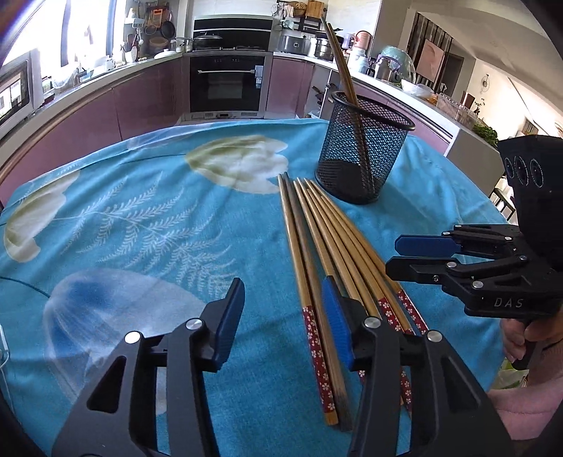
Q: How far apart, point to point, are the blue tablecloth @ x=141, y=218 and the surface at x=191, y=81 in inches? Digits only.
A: 89.7
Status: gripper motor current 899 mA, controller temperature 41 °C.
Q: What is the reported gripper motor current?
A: The reported gripper motor current is 899 mA.
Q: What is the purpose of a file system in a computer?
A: A file system organizes how data is stored on and retrieved from a storage device.
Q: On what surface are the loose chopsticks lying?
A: The loose chopsticks are lying on a blue patterned tablecloth.
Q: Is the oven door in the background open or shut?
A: It is shut.
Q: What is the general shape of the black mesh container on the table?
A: The container is roughly cylindrical and slightly wider at the top.
